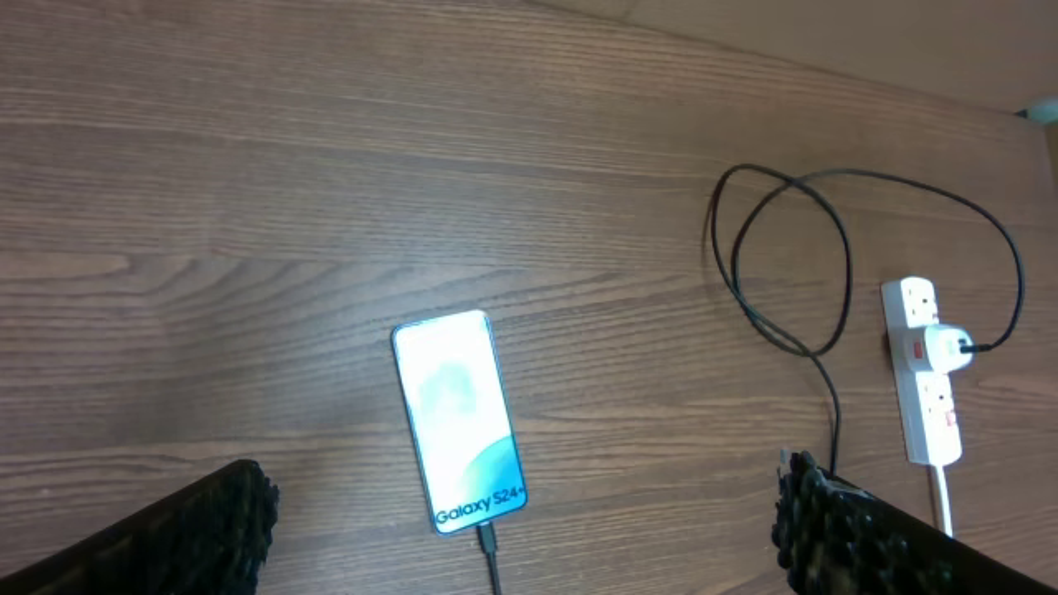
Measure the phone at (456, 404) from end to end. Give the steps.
Actual size ≈ 15.8 cm
Opposite edges: (437, 317), (482, 520)
Size in pixels = √((482 - 437)² + (520 - 317)²) = 208 px
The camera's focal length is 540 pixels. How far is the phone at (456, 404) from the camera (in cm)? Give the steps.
Distance = focal length × actual size / size in pixels = 540 × 15.8 / 208 = 41.0 cm
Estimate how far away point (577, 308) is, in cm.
47.1
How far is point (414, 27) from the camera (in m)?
0.453
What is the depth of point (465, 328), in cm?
42.1
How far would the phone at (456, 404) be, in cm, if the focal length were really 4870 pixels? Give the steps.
Distance = focal length × actual size / size in pixels = 4870 × 15.8 / 208 = 369.9 cm
